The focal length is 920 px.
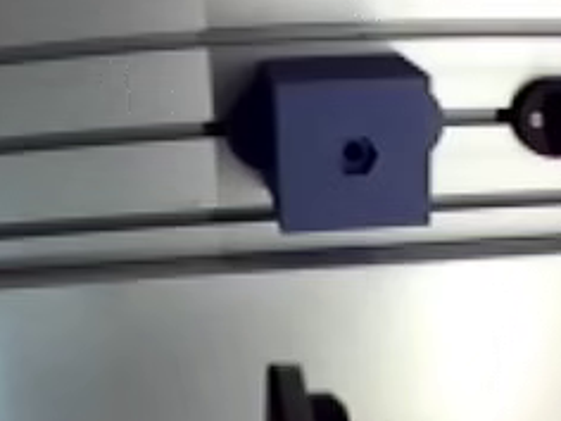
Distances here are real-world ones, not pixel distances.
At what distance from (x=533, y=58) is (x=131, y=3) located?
8.77 inches

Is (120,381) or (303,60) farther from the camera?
(120,381)

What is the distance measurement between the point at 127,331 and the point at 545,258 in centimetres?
24.9

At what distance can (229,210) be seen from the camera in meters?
0.515

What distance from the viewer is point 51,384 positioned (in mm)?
522

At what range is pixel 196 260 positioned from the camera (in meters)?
0.518

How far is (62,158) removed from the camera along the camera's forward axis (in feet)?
1.610

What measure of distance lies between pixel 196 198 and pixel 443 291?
0.502 ft

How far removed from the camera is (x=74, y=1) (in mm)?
464

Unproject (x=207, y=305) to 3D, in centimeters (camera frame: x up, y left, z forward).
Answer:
(-5.4, 4.1, 51.5)

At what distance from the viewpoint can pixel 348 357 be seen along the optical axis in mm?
534

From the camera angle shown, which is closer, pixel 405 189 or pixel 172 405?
pixel 405 189

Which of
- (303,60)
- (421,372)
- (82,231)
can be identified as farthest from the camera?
(421,372)

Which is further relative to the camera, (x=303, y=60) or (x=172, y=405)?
(x=172, y=405)

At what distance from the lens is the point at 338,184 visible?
0.437m

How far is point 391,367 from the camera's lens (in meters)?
0.539

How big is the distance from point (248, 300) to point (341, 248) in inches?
2.41

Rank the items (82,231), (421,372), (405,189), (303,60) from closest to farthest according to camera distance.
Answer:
1. (405,189)
2. (303,60)
3. (82,231)
4. (421,372)

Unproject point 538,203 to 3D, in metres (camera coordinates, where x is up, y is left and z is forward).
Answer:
(0.006, -0.153, 0.528)

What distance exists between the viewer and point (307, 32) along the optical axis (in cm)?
48.6

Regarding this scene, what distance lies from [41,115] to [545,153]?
0.281m

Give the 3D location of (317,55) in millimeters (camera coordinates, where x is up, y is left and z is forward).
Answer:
(83, -20, 484)

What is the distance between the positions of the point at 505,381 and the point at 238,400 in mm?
166
